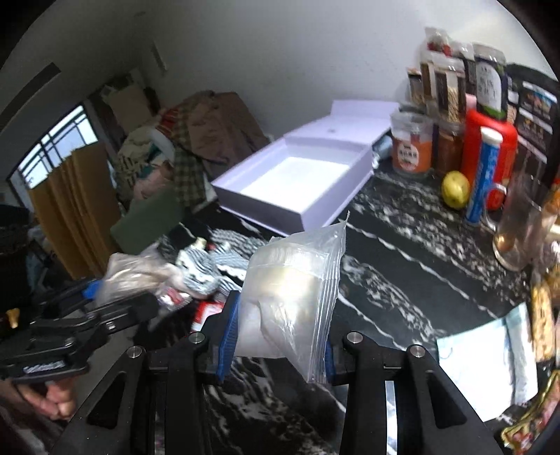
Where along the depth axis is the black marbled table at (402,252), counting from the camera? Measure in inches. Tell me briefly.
About 9.5 inches.
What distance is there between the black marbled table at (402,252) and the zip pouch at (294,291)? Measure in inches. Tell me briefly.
Best guess: 8.3 inches.
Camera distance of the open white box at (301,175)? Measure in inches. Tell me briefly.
Around 16.9 inches.
